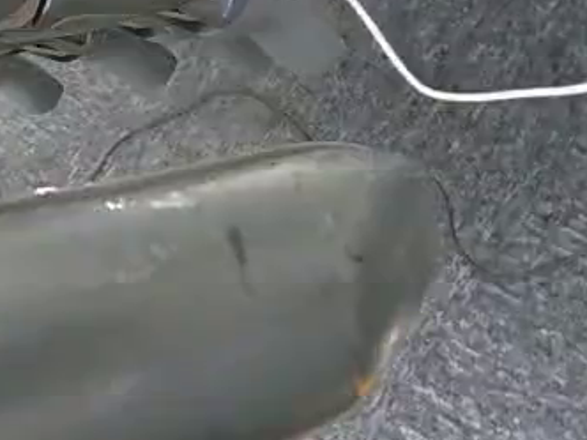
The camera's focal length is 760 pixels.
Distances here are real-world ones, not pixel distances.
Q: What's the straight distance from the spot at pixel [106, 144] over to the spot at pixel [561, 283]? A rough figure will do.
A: Just about 51 centimetres.
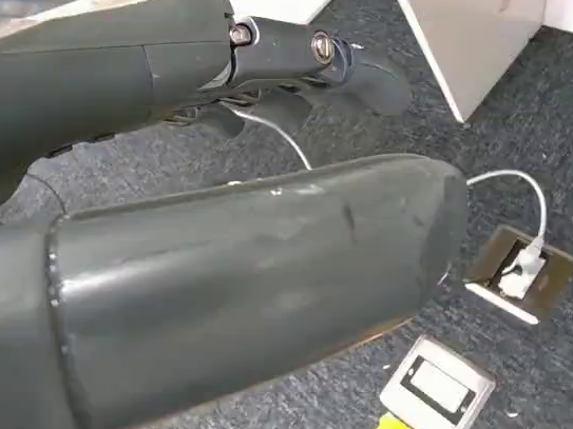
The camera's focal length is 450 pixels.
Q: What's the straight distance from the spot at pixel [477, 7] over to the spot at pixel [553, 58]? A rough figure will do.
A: Just about 26 centimetres.
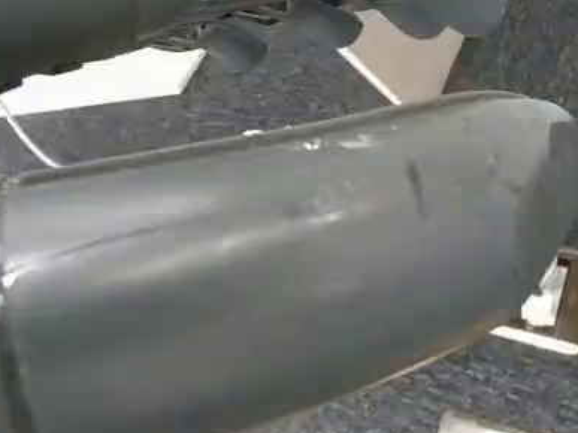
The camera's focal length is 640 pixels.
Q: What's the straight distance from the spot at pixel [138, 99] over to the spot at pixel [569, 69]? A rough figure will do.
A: Just about 74 centimetres.
